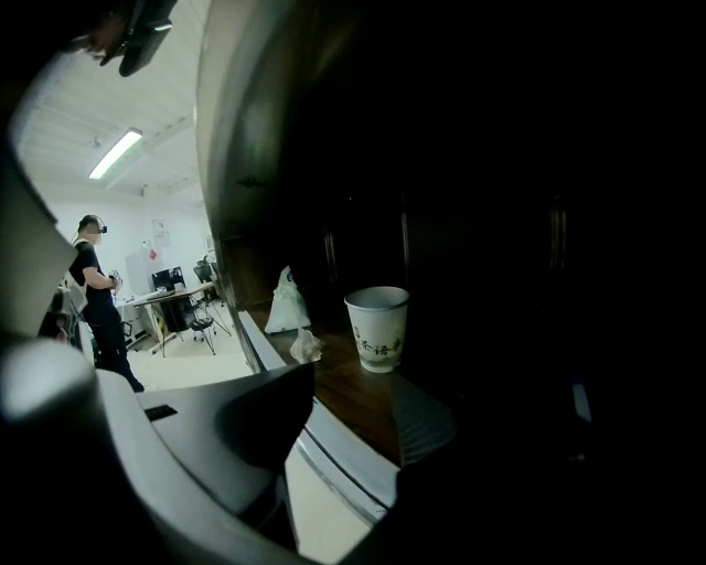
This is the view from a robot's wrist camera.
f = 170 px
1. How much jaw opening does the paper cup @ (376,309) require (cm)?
5.0 centimeters
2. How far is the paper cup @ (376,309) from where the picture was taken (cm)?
14.1 centimeters
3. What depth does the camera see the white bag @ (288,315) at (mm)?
285 millimeters
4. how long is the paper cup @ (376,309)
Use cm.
9.6 centimeters
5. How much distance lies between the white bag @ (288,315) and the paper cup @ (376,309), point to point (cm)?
20.1 centimeters
